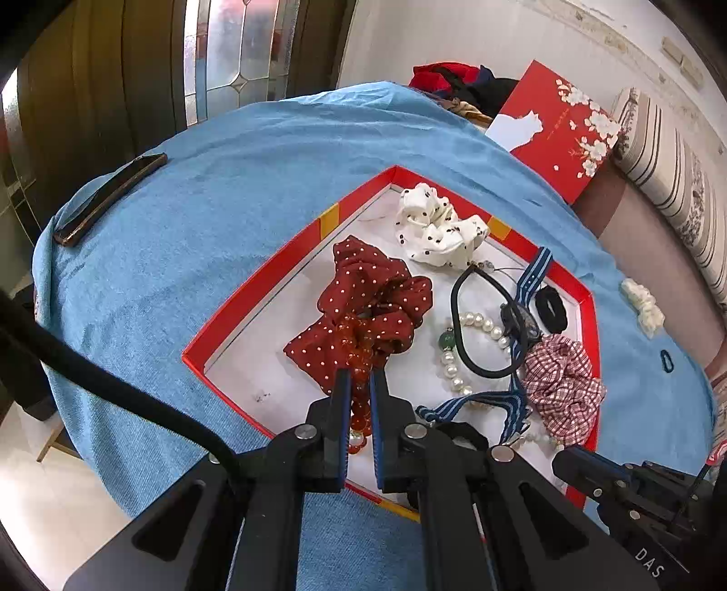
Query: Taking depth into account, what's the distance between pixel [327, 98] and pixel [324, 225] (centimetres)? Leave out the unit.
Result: 41
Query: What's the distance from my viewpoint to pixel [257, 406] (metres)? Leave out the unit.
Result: 0.14
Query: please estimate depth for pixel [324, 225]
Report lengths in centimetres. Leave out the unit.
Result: 20
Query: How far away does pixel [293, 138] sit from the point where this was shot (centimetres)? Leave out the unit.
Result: 30
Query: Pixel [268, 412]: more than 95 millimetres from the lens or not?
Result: yes
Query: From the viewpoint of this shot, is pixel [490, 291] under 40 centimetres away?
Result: yes
